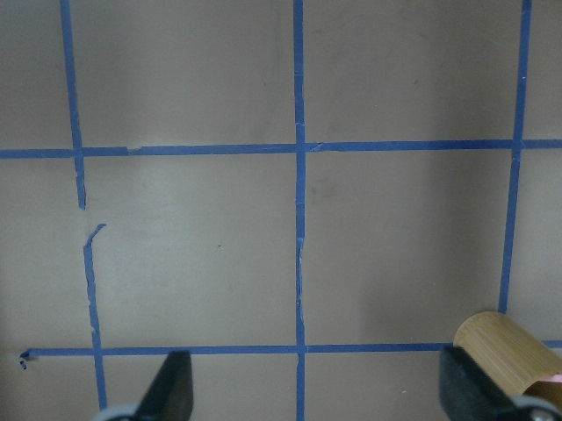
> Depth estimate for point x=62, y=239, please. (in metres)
0.465 metres
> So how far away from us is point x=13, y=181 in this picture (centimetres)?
45.4 centimetres
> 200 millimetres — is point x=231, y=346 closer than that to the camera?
no
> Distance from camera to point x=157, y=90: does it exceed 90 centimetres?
no
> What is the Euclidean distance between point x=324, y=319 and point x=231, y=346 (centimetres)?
11.6 centimetres
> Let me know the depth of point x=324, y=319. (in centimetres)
48.1 centimetres
